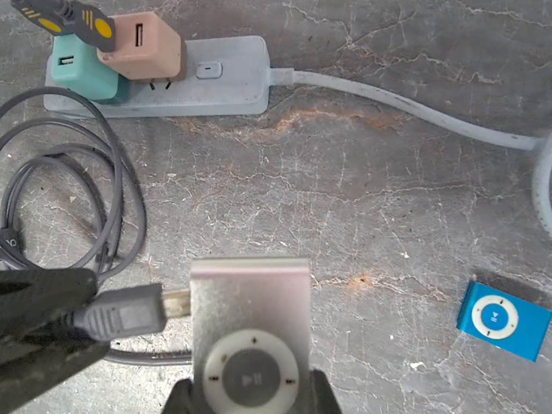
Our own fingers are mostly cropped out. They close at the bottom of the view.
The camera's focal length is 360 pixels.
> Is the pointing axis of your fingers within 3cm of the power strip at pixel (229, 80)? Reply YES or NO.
NO
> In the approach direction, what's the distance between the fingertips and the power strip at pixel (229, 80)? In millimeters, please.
roughly 189mm
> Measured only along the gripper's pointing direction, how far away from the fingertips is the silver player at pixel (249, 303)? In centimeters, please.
roughly 0.5cm
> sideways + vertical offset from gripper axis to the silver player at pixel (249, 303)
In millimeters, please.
right by 1mm, then up by 29mm
